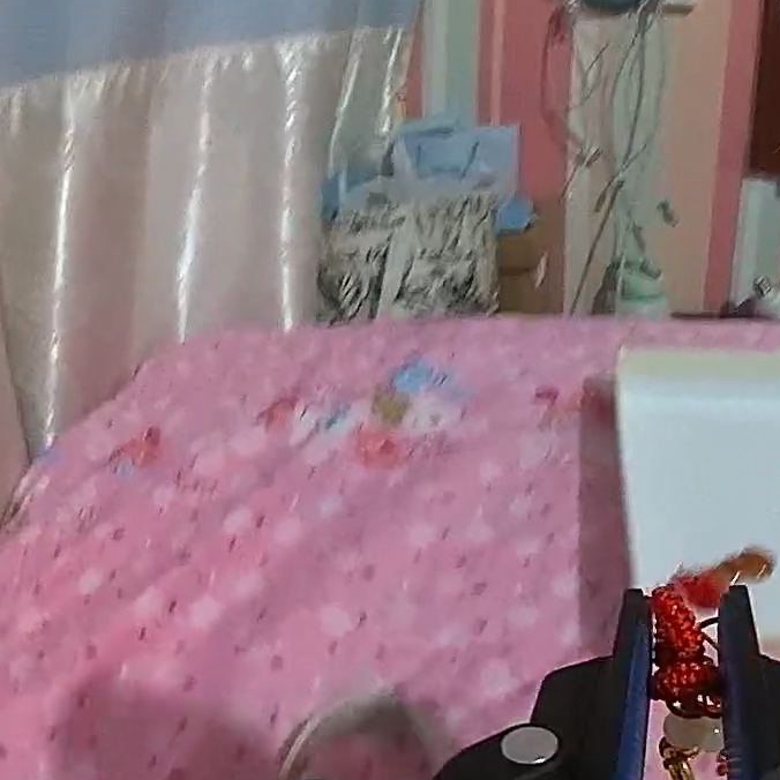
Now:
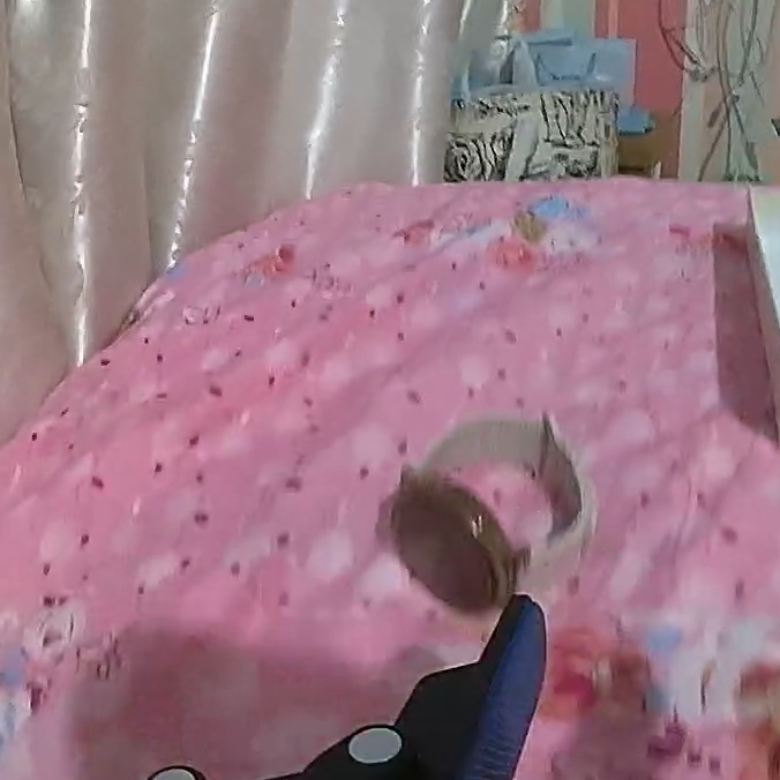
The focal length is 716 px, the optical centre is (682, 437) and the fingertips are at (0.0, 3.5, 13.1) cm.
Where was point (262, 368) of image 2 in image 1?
[132, 621]
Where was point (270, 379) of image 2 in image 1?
[141, 632]
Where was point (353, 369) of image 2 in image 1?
[222, 602]
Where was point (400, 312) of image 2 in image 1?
[262, 533]
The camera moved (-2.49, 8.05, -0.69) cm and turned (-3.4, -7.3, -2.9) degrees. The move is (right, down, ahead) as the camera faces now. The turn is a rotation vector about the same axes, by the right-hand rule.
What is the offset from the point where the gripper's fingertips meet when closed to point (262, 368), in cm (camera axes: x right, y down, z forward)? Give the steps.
In image 1: (132, 621)
Lens distortion: too large to triangulate
Depth by eye ≈ 26.7 cm
Right of the camera ≈ -18.0 cm
Down from the camera ≈ -2.9 cm
Offset = (right, down, depth) − fingertips = (-18.0, -2.9, 26.7) − (0.0, 3.5, 13.1) = (-18.0, -6.4, 13.6) cm
Between the fingers? no
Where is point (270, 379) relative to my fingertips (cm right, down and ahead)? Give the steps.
In image 1: (141, 632)
Lens distortion: too large to triangulate
Depth by eye ≈ 26.8 cm
Right of the camera ≈ -17.6 cm
Down from the camera ≈ -2.5 cm
Offset = (right, down, depth) − fingertips = (-17.6, -2.5, 26.8) − (0.0, 3.5, 13.1) = (-17.6, -6.0, 13.7) cm
Between the fingers? no
